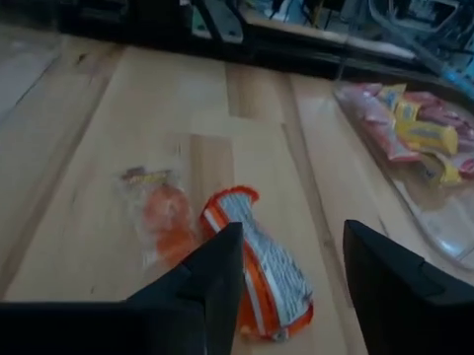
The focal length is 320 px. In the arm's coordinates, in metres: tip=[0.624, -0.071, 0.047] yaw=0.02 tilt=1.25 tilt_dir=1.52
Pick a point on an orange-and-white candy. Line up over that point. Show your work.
Orange-and-white candy: pixel (258, 266)
Where the gripper would land: (265, 282)
Error right in the image ~ -0.004 m
Error up in the image ~ 0.006 m
Image right, in the arm's axes = (cos(yaw), sin(yaw)) = (cos(0.02), sin(0.02)) = (1.000, 0.020)
Image up, in the arm's axes = (-sin(yaw), cos(yaw)) = (-0.020, 1.000)
Move = error right * image right + error up * image up = -0.004 * (1.000, 0.020) + 0.006 * (-0.020, 1.000) = (-0.004, 0.006) m
Goal = tip + move = (0.624, -0.071) + (-0.004, 0.006) = (0.620, -0.065) m
Length of the move = sqrt((-0.004)**2 + 0.006**2) = 0.007 m
Lined up to begin with (within 0.02 m)? 0.007 < 0.02, so yes
